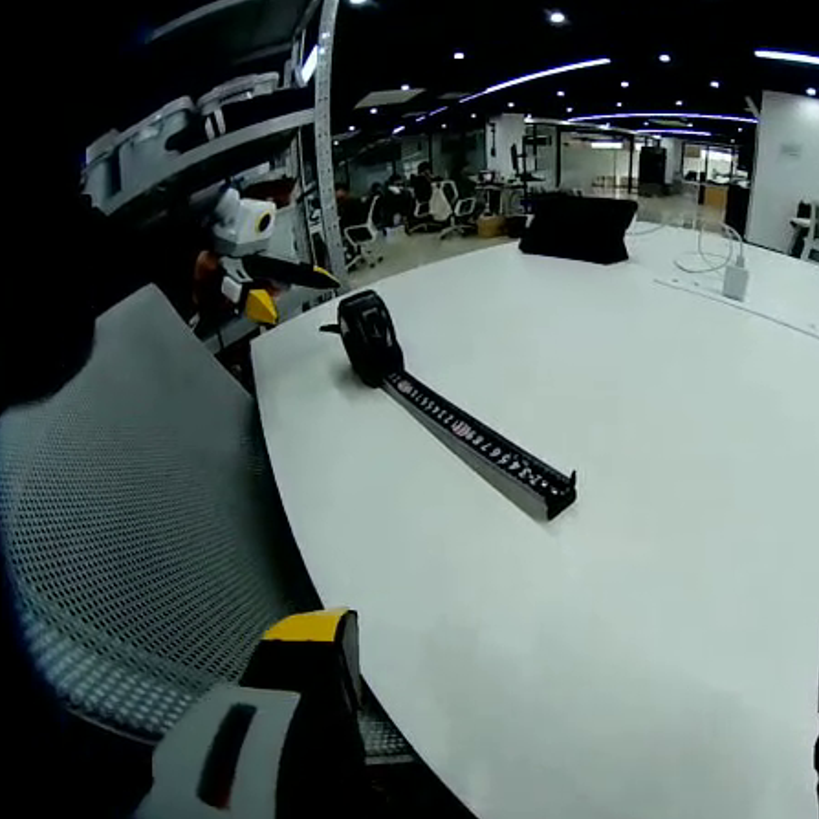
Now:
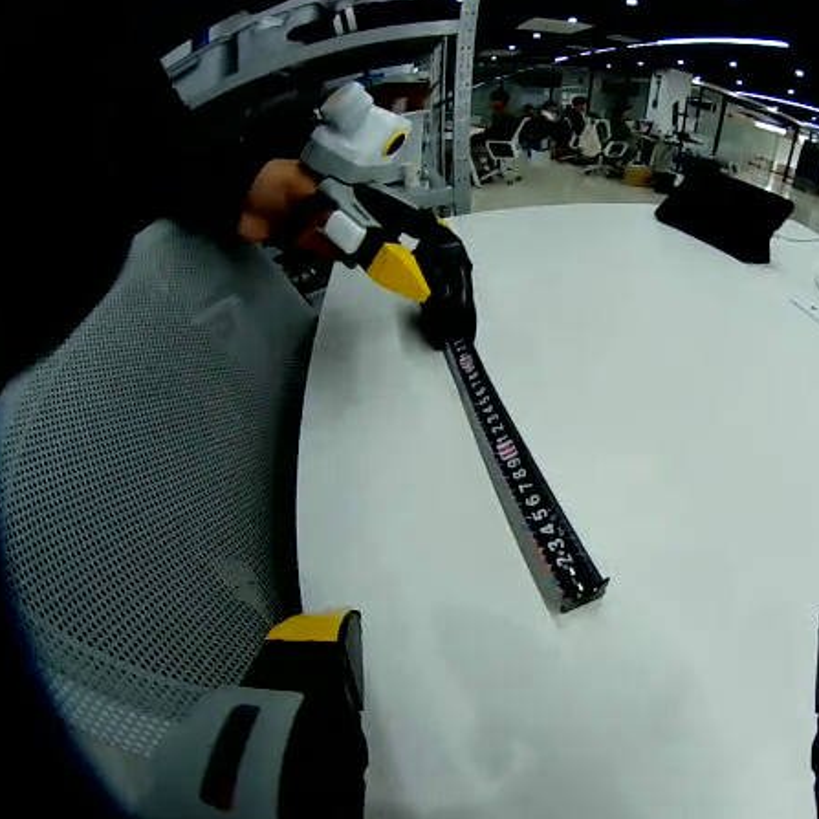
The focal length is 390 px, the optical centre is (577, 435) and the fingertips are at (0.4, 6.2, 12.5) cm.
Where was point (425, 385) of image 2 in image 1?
[373, 417]
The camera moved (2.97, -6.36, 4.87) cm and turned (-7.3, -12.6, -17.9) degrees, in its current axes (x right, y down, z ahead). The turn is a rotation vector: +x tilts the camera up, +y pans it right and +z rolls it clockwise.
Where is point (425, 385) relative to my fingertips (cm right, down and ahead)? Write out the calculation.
Match in image 1: (373, 417)
Lens distortion: too large to triangulate
Depth by eye ≈ 28.4 cm
Right of the camera ≈ -11.7 cm
Down from the camera ≈ -3.9 cm
From the fingertips = (right, down, depth) - fingertips = (-11.7, -3.9, 28.4) - (0.4, 6.2, 12.5) = (-12.1, -10.1, 15.9) cm
Is that point where the fingertips would close? no
